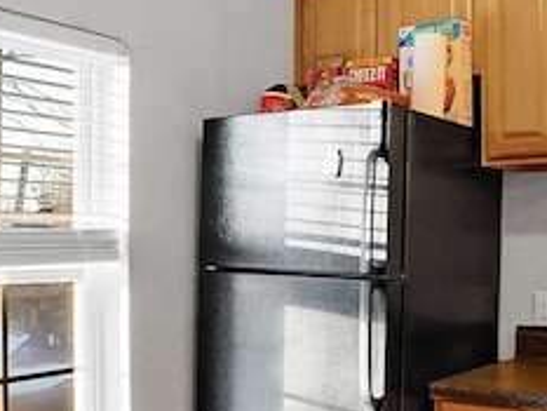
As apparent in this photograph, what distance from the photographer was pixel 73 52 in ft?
7.78

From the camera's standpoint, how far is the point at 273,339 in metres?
2.41

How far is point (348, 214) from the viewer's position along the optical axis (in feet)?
7.34

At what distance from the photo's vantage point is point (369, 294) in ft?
7.16

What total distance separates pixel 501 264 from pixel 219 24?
1.30m

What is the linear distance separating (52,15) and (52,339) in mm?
923

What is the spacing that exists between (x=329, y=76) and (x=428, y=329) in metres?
0.94

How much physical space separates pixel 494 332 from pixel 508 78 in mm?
895

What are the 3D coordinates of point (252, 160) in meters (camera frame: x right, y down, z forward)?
(-0.06, -0.13, 2.48)

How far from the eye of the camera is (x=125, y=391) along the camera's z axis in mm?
2458

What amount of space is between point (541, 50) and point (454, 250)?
26.8 inches

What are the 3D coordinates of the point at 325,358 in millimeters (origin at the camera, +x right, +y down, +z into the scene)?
(153, 440, 2274)

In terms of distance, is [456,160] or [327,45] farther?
[327,45]

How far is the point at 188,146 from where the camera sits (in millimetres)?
2653

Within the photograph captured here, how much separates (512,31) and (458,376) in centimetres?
110

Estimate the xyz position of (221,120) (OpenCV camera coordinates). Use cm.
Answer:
(-15, -26, 258)

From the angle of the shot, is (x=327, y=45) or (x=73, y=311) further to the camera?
(x=327, y=45)

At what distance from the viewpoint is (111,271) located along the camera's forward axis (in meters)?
2.50

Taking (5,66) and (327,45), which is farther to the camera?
(327,45)

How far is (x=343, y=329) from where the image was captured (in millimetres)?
2232

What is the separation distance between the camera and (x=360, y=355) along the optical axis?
2.19 metres
